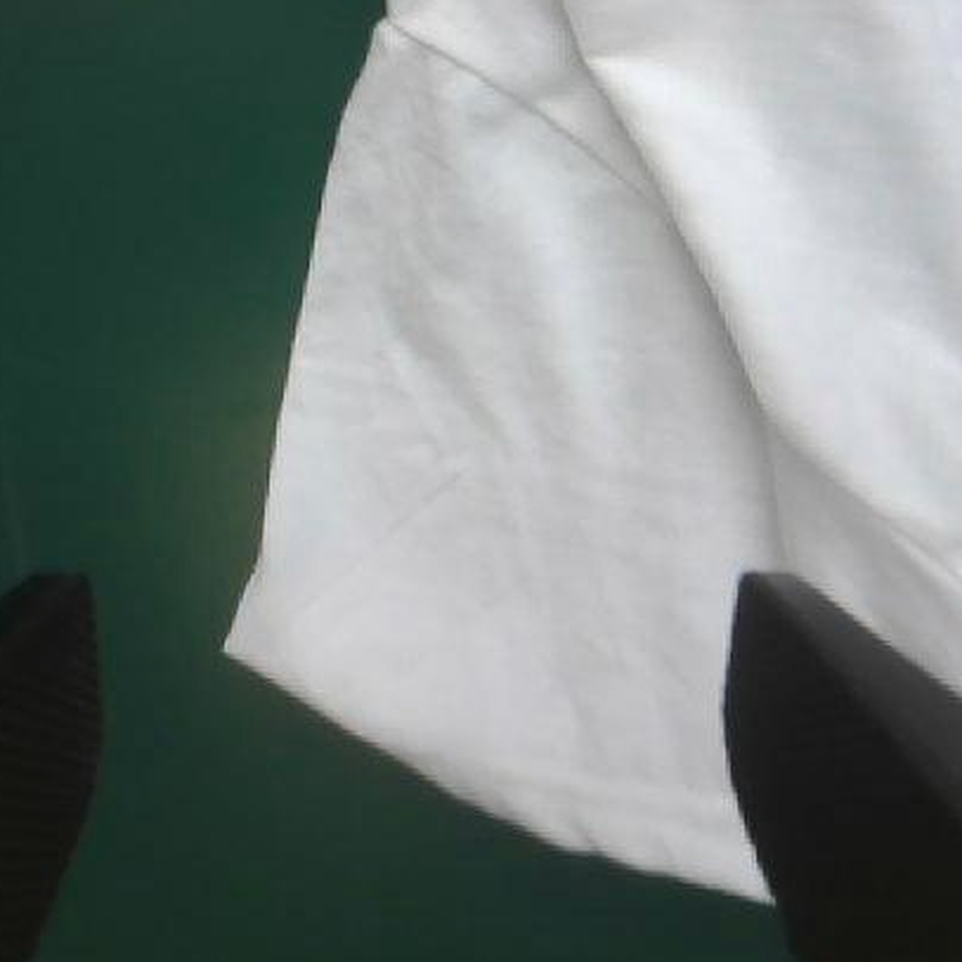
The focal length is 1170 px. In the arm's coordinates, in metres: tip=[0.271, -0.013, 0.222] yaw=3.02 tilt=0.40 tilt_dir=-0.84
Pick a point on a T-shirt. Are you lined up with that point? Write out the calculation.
T-shirt: at (745, 235)
Where the gripper would land: (616, 422)
Offset right in the picture: about 0.027 m
Offset up in the picture: about 0.041 m
Picture right, in the arm's axes = (cos(yaw), sin(yaw)) = (cos(3.02), sin(3.02)) = (-0.993, 0.121)
Picture up, in the arm's axes = (-sin(yaw), cos(yaw)) = (-0.121, -0.993)
Move = offset right * picture right + offset up * picture up = 0.027 * (-0.993, 0.121) + 0.041 * (-0.121, -0.993) = (-0.032, -0.037) m
New position = tip + move = (0.271, -0.013) + (-0.032, -0.037) = (0.239, -0.050) m
Distance to move = sqrt((-0.032)^2 + (-0.037)^2) = 0.049 m
Lined up (within 0.02 m)? 0.049 >= 0.02, so no
